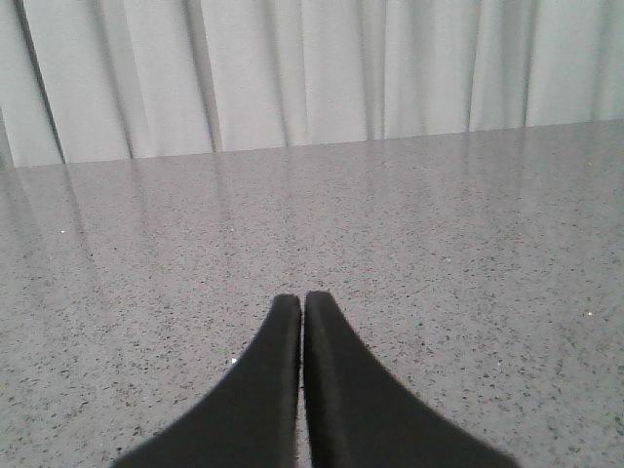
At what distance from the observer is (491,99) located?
0.73 metres

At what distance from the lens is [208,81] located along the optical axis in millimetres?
728

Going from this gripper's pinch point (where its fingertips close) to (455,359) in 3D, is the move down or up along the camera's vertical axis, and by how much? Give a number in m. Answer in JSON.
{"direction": "down", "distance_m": 0.053}

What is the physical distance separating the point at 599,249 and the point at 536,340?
141 mm

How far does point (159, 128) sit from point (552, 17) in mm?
596

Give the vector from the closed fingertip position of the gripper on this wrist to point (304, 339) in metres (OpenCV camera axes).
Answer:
(0.000, -0.001, -0.012)

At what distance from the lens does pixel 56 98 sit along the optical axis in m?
0.73

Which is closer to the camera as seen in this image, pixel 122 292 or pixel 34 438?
pixel 34 438

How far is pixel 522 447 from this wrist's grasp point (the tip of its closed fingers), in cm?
15.9

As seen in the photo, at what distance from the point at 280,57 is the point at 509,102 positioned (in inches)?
13.93

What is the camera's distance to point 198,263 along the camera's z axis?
41.3cm

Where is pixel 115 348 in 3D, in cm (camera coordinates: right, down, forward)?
(-11.9, 8.8, 31.1)

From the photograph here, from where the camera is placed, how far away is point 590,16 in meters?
0.68

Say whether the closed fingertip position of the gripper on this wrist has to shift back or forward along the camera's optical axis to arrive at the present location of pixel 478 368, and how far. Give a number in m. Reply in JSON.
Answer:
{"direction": "forward", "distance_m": 0.146}

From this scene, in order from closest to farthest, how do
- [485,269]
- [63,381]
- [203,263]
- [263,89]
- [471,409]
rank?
[471,409] → [63,381] → [485,269] → [203,263] → [263,89]

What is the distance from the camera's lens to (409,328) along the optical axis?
0.30 m

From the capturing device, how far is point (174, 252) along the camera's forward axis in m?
0.44

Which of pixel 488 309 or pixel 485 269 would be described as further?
pixel 485 269

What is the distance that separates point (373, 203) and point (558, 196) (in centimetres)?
18.0

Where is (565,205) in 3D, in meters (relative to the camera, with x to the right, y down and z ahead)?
(0.251, -0.007, 0.461)

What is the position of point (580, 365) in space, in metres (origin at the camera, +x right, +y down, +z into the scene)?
(0.151, 0.083, 0.263)

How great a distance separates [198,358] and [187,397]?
32 millimetres

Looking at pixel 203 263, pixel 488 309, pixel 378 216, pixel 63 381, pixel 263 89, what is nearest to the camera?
pixel 63 381

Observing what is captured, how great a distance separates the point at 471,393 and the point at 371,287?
0.12 m

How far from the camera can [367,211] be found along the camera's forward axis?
49.0 centimetres

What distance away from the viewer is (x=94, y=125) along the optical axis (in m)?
0.74

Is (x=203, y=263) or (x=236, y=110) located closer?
(x=203, y=263)
